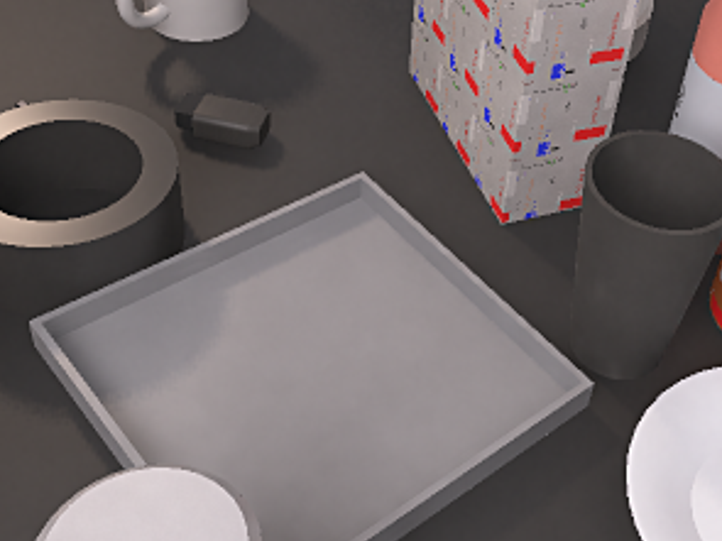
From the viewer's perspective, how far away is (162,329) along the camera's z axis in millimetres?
556

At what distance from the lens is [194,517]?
34.9 cm

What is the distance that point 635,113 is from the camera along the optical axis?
694 mm

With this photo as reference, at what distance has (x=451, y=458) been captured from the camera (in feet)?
1.660

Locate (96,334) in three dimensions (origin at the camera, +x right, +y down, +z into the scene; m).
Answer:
(-0.123, 0.029, 0.554)

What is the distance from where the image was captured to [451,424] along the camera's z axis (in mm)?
519

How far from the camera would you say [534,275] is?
59.1 centimetres

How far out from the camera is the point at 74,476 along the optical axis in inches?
19.81

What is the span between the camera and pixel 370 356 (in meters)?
0.547

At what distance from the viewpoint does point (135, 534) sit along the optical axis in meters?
0.346

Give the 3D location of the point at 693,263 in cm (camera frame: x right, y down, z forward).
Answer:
(14.8, -0.3, 47.3)
